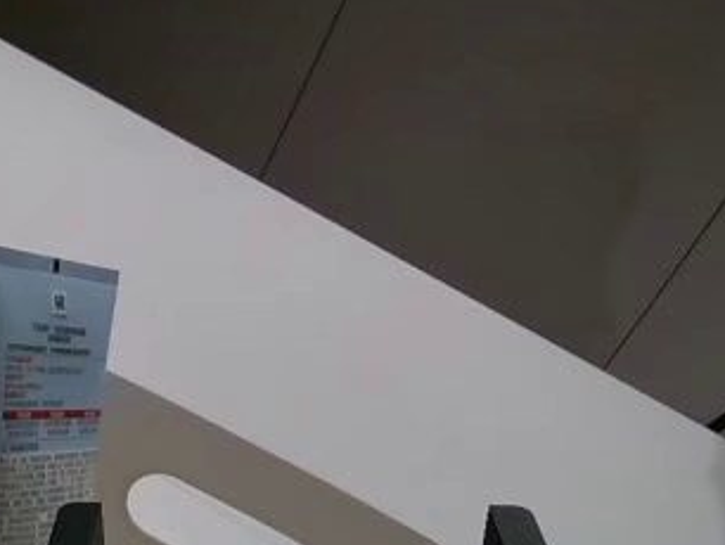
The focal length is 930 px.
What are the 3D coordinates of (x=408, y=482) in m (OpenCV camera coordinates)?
(0.030, 0.143, 0.642)

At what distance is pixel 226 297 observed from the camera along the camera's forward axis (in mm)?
716

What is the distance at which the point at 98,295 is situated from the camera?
1.056 feet

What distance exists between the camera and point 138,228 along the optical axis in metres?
0.74

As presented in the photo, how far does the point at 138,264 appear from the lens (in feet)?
2.28

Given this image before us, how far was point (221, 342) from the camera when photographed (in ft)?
2.19

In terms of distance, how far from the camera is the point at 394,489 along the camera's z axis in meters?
0.63

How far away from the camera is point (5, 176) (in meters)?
0.71

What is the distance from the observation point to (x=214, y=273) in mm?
737

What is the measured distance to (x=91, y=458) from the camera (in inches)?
12.62
